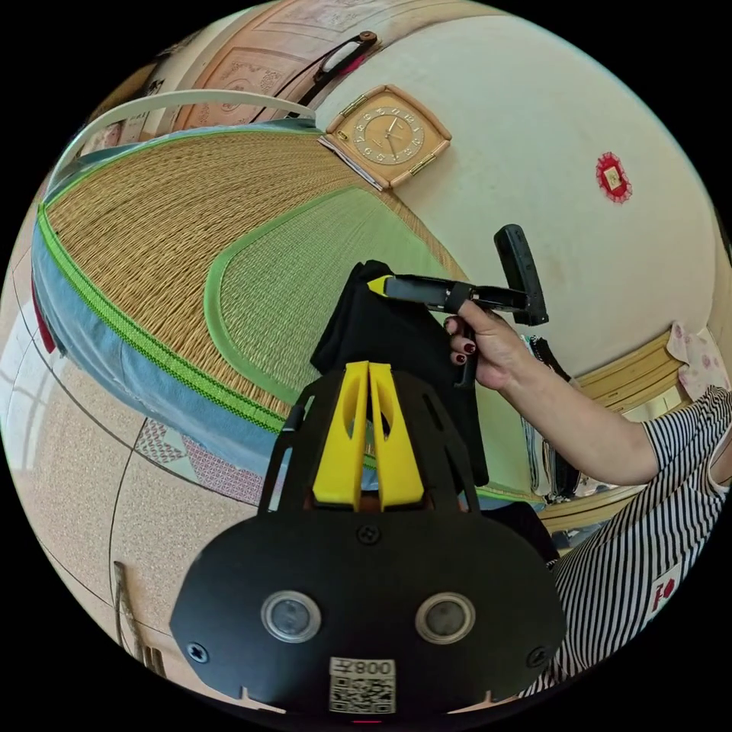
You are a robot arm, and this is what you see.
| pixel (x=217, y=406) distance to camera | 19 centimeters. |
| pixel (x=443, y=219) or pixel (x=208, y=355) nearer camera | Pixel (x=208, y=355). |
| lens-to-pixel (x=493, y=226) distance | 91 centimeters. |
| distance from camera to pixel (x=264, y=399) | 22 centimeters. |
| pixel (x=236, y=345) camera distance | 22 centimeters. |
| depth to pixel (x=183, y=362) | 17 centimeters. |
